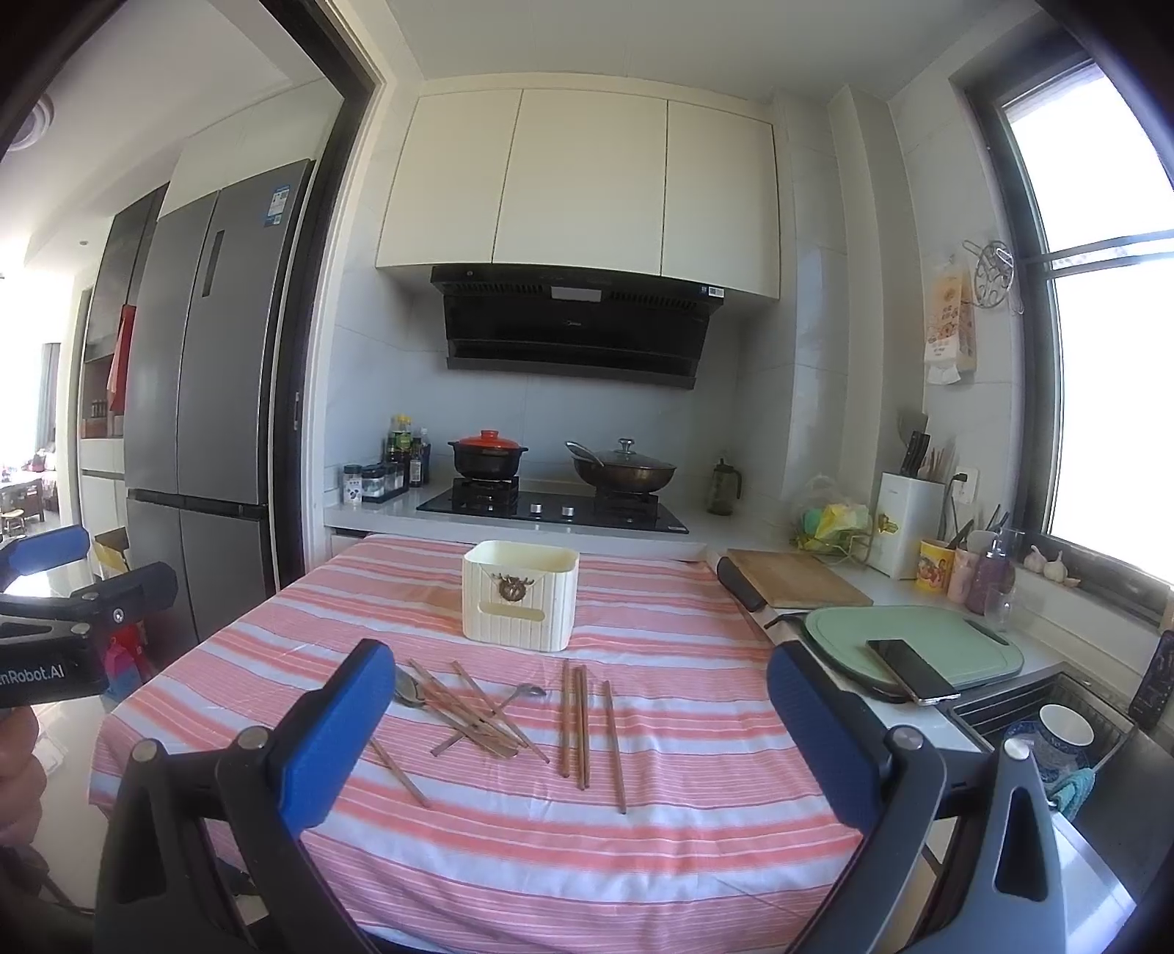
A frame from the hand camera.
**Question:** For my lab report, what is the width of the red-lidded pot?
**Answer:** The red-lidded pot: about 20.3 centimetres.

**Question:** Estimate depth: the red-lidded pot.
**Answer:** I'd estimate 131.6 centimetres.

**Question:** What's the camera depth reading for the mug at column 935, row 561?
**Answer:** Its depth is about 79.1 centimetres.

